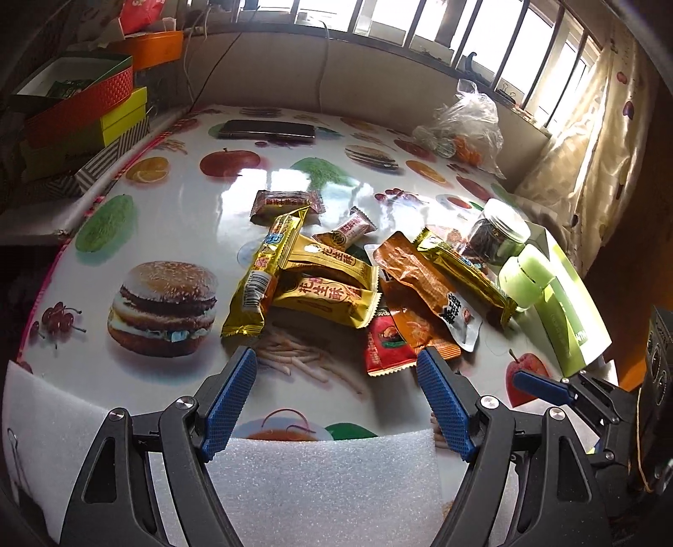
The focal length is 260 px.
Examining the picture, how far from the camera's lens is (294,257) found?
191 mm

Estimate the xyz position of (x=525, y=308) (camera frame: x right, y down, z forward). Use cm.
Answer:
(21.7, 2.9, 23.4)

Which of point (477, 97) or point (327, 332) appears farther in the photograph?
point (477, 97)

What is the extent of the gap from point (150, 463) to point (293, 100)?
0.678m

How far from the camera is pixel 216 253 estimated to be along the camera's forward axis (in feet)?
0.665

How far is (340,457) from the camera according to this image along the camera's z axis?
0.129 metres

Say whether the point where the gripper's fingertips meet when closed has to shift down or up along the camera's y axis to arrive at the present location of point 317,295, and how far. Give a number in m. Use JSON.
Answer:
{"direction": "up", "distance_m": 0.026}

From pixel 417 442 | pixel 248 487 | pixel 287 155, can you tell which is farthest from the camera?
pixel 287 155

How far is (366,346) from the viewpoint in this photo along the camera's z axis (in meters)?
0.163

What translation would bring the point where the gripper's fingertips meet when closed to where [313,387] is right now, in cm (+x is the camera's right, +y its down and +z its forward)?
(-1.3, 3.3, 2.7)

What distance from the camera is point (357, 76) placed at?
46.9cm

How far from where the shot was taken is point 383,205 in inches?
11.90

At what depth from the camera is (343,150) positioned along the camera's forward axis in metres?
0.385

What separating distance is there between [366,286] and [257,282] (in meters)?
0.082

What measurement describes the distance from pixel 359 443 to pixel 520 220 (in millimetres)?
317

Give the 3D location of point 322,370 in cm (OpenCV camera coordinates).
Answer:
(-0.8, 5.8, 16.6)

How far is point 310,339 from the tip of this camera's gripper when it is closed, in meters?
0.051

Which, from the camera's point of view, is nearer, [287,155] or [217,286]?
[217,286]

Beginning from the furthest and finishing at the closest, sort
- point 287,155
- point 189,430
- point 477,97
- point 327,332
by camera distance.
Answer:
point 477,97 → point 287,155 → point 327,332 → point 189,430

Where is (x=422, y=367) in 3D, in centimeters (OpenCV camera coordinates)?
(3.9, 3.8, 10.7)

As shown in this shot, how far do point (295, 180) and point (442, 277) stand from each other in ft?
0.659

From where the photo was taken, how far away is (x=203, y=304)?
173 mm

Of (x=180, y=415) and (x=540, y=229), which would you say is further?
(x=540, y=229)

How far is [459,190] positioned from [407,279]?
0.978 feet

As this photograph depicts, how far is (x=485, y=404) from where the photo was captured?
2.69 inches

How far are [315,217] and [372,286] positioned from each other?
101 mm

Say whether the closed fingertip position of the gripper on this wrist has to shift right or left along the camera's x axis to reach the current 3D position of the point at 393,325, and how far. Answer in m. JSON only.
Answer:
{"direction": "right", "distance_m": 0.042}
